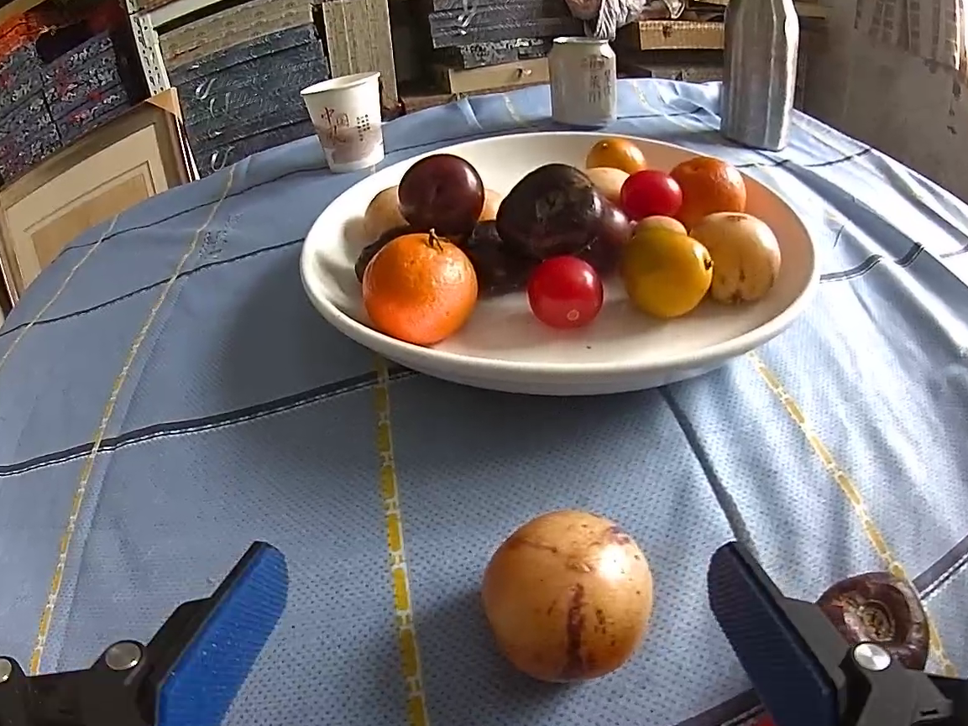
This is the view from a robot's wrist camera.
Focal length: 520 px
Input: What width must the gripper clear to close on the small red tomato at x=566, y=292? (in centimetres)
Output: 3.0 cm.
Input: Find the depth of the white bowl. (in centimetres)
Output: 15.4 cm.
Input: Is it the small red tomato at x=566, y=292 or the round tan fruit at x=566, y=592 that's closer to the camera?
Output: The round tan fruit.
